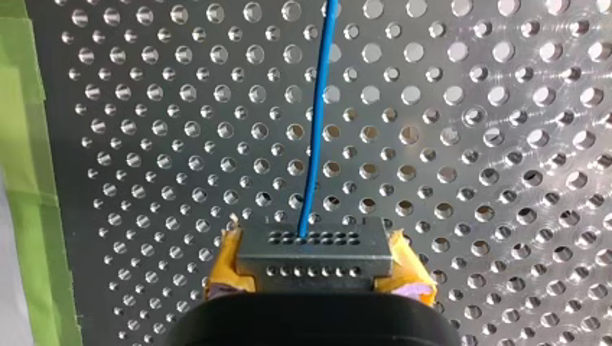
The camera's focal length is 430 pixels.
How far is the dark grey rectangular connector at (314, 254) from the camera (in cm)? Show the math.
Physical size ~ 4.1 cm
Endpoints: (238, 254), (390, 254)
Apparent size = 390 - 238 = 152 px
Distance = focal length * physical size / apparent size = 430 * 4.1 / 152 = 11.6 cm
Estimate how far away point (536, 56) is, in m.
0.199
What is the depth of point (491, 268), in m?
0.237
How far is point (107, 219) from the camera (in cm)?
28.1
